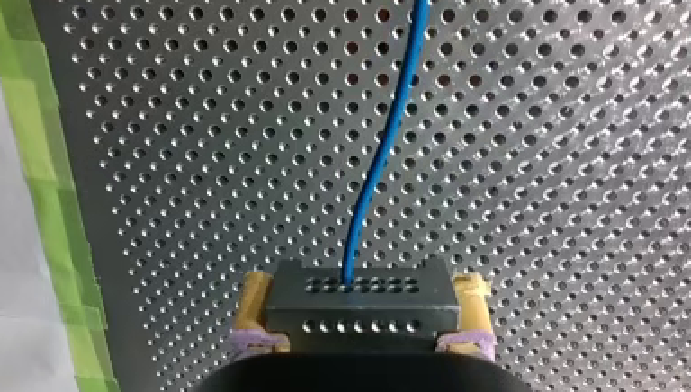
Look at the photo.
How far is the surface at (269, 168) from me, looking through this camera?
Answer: Roughly 0.401 metres
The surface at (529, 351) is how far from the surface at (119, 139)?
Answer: Roughly 0.369 metres
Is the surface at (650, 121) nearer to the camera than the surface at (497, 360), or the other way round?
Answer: The surface at (650, 121)
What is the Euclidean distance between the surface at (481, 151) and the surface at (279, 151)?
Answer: Roughly 0.143 metres
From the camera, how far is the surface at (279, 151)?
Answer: Roughly 0.393 metres
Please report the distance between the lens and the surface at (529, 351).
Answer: Roughly 0.452 metres
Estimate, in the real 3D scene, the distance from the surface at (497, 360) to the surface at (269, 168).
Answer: Roughly 0.254 metres
